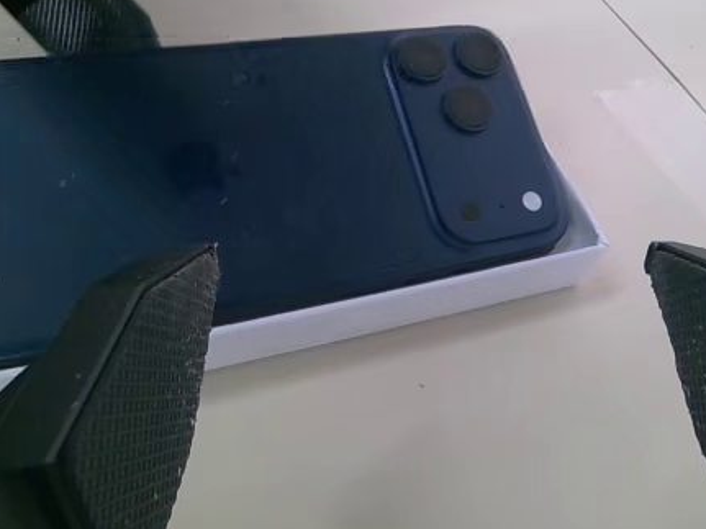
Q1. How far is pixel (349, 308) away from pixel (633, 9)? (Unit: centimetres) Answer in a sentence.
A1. The straight-line distance between pixel (349, 308) and pixel (633, 9) is 23.2cm.

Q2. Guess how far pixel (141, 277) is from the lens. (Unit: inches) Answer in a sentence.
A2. Pixel (141, 277) sits 3.2in from the camera.

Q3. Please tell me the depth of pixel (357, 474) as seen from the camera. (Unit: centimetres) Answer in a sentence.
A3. The depth of pixel (357, 474) is 15.4cm.

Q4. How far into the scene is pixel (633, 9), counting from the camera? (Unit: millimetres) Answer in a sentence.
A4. Seen from the camera, pixel (633, 9) lies at a depth of 297mm.

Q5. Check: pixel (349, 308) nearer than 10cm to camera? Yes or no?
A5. no

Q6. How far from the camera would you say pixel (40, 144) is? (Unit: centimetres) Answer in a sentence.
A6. From the viewpoint of this photo, pixel (40, 144) is 15.7cm away.

